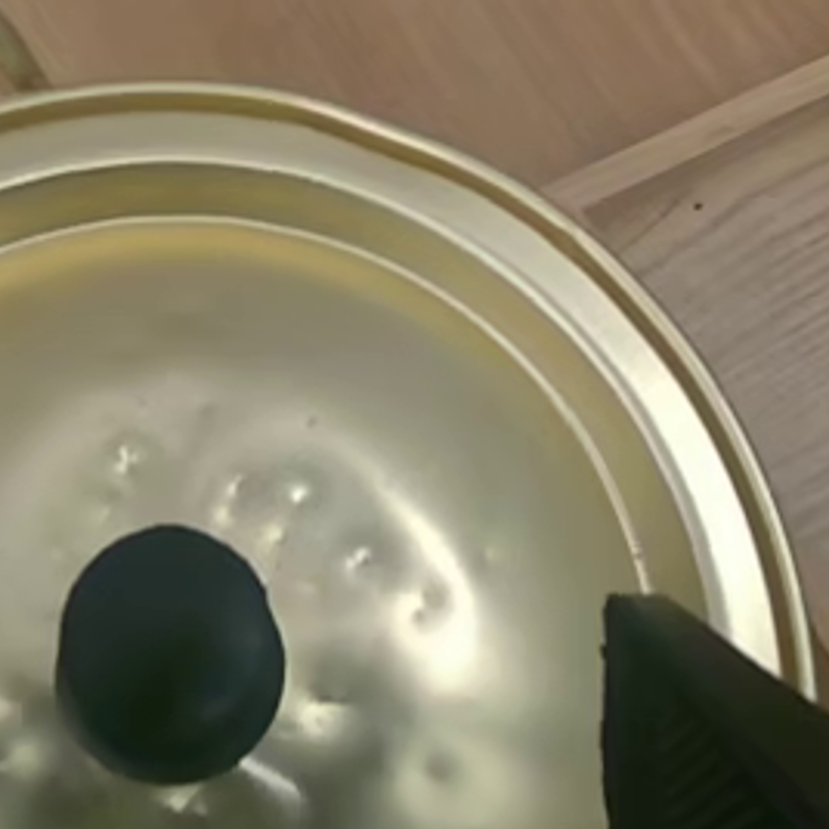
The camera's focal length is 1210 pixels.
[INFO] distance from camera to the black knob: 13 cm
